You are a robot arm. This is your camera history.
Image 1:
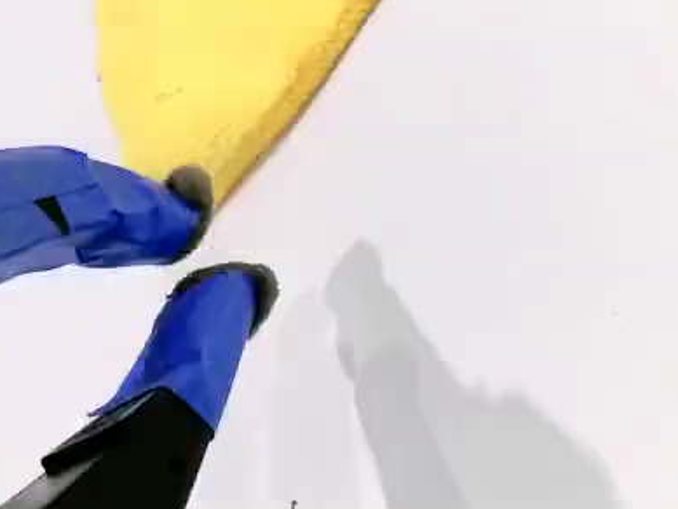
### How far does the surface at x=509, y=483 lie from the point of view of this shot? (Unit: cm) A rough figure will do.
About 12 cm.

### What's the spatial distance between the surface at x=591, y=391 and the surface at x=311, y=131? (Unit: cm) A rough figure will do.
About 7 cm.

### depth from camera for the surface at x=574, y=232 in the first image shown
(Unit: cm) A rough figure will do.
About 11 cm.

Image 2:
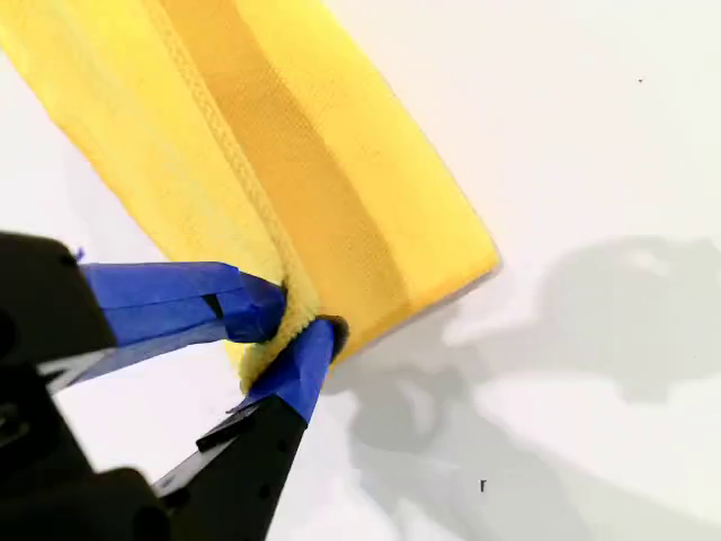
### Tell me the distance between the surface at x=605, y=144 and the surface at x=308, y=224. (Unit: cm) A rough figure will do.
About 10 cm.

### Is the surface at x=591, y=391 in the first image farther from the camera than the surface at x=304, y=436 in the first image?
No.

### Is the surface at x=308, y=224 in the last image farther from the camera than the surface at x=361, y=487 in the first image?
Yes.

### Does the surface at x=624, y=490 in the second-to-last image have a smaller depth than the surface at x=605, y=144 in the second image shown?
Yes.

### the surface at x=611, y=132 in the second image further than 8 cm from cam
Yes.

